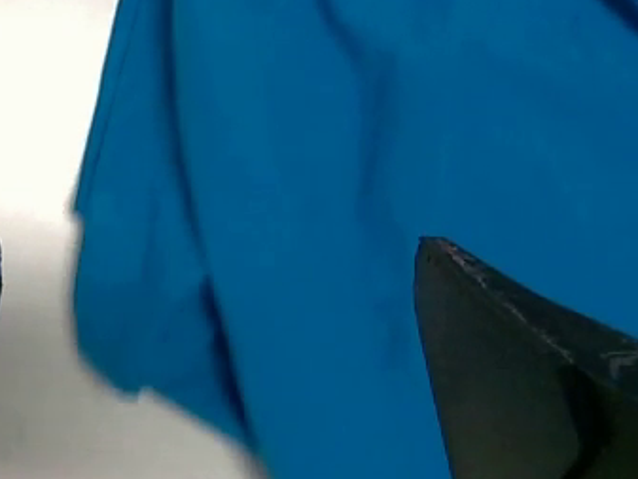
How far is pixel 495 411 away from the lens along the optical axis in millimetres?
109

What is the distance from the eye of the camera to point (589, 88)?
0.421m

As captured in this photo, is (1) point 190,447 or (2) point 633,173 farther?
(2) point 633,173

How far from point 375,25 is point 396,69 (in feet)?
0.078

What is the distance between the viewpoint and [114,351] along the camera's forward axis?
0.311 m

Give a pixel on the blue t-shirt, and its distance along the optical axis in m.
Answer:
(434, 142), 0.378 m

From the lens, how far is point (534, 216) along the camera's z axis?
0.402 m

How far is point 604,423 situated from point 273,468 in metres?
0.272

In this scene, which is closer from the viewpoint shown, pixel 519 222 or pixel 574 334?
pixel 574 334

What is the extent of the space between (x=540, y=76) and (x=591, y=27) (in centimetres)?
4.5

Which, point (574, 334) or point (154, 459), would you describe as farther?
point (154, 459)

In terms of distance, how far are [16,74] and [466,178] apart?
224mm

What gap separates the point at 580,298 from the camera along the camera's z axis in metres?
0.418

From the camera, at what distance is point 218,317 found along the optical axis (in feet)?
1.047

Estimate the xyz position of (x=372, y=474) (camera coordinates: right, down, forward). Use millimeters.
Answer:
(24, 110, 367)

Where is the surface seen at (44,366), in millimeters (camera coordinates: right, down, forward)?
(-118, 55, 315)

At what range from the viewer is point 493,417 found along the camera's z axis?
0.110 metres

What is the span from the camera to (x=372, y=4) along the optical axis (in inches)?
14.28
